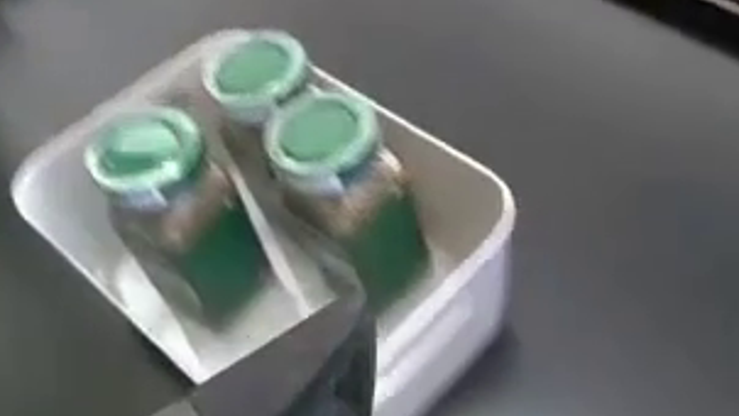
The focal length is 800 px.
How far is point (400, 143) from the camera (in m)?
0.364
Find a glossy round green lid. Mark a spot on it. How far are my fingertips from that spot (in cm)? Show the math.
Where the fingertips would meet: at (568, 329), depth ≈ 10.9 cm
Glossy round green lid: at (145, 152), depth ≈ 31.7 cm
Forward = object depth - fingertip depth = 31.7 - 10.9 = 20.8 cm
Right of the fingertips ≈ -14.9 cm
Down from the fingertips ≈ -3.5 cm
Straight-line distance = sqrt(forward^2 + right^2 + down^2) = sqrt(20.8^2 + (-14.9)^2 + (-3.5)^2) = 25.8 cm
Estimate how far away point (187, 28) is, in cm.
55.8
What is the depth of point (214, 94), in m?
0.335
